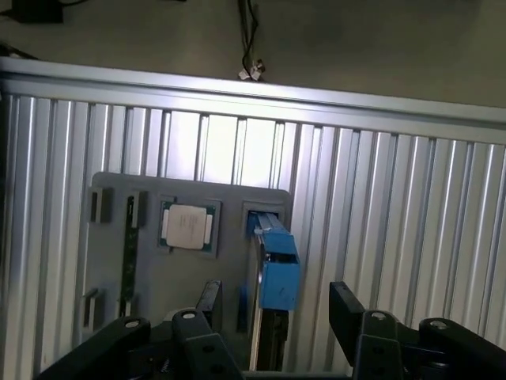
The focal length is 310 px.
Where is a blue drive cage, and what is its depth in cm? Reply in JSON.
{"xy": [278, 259], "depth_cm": 17.0}
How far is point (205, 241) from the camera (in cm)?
31.0
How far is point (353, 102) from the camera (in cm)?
31.7
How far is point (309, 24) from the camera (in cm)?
110.5
